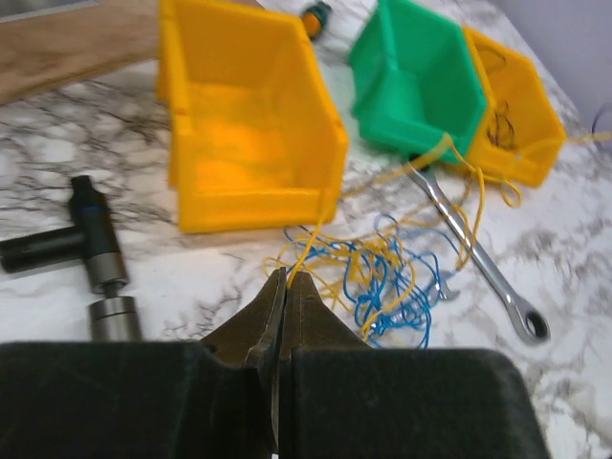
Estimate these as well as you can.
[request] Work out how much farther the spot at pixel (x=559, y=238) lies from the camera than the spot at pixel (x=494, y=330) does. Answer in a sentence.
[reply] Behind the spot at pixel (x=494, y=330), at a greater camera distance, sits the spot at pixel (x=559, y=238), by 11.4 cm.
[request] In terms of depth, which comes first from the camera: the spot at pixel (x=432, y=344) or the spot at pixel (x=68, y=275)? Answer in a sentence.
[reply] In the comparison between the spot at pixel (x=432, y=344) and the spot at pixel (x=68, y=275), the closer to the camera is the spot at pixel (x=68, y=275).
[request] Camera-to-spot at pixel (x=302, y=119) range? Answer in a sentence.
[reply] In camera coordinates, the spot at pixel (x=302, y=119) has a depth of 31.6 cm.
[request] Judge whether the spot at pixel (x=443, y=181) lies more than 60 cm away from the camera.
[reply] nope
